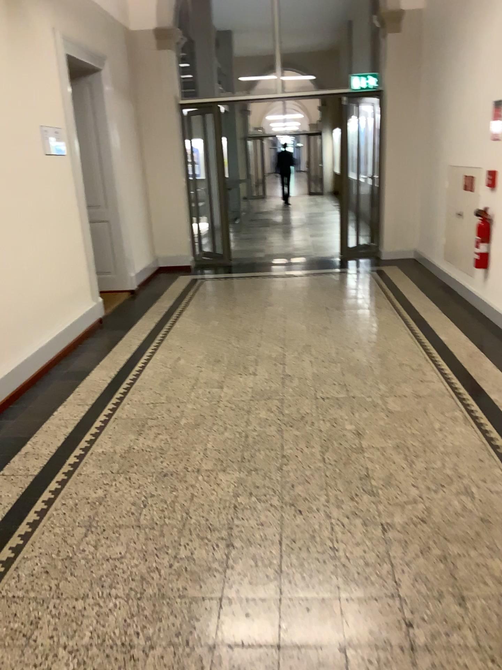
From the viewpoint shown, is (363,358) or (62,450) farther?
(363,358)

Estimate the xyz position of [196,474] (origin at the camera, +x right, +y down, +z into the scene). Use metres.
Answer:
(-0.27, 0.67, 2.68)

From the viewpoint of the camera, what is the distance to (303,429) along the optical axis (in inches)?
121

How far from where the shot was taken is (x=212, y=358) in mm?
4195

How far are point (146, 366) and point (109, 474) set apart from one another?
148 cm

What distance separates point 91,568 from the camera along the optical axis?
209 cm

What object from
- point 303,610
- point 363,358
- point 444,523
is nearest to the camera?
point 303,610

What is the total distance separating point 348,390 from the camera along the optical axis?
11.6 feet

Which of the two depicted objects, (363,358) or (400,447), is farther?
(363,358)

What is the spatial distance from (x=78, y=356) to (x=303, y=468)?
96.3 inches

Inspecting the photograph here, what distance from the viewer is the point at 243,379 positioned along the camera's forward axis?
3.78 m

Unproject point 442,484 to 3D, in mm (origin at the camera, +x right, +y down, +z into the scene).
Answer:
(843, 671, 2484)

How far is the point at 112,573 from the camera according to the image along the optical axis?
2.06 metres

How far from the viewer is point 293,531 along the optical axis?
7.33 feet

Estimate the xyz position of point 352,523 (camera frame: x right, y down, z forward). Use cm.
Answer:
(41, 77, 226)

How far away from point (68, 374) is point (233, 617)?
266 cm

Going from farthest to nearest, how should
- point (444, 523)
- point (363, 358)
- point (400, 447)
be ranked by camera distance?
point (363, 358), point (400, 447), point (444, 523)

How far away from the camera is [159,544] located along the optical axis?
2197 millimetres

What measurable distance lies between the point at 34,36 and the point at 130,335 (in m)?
2.42

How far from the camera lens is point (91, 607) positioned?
1.91 meters

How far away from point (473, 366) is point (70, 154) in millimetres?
3671

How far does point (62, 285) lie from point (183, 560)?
3.04 meters
